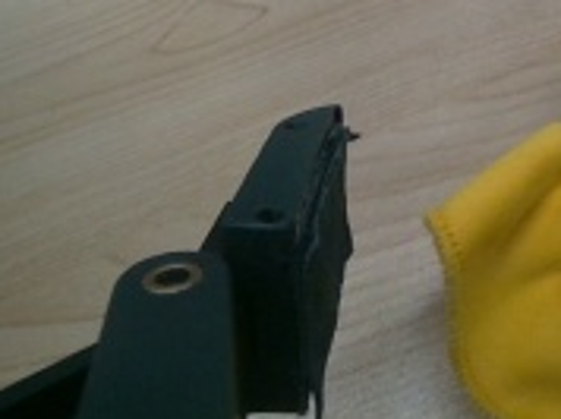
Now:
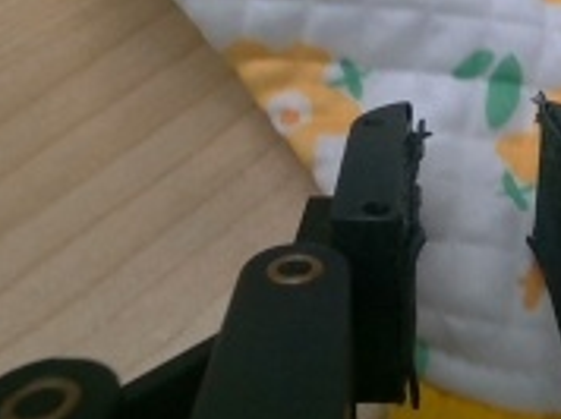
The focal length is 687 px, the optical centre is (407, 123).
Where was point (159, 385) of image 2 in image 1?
on the gripper
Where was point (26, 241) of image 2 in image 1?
out of view
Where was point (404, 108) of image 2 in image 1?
on the gripper
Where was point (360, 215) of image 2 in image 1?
on the gripper
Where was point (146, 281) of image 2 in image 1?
out of view
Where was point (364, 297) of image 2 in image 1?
on the gripper
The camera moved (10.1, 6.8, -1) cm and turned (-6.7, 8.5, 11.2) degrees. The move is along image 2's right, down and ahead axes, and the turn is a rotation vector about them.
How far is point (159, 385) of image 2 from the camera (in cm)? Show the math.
Match in image 1: it moves with the camera, so can't triangulate
Estimated depth ≈ 6.5 cm
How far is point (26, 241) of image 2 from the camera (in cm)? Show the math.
Match in image 1: out of view, so can't triangulate
Estimated depth ≈ 12.2 cm
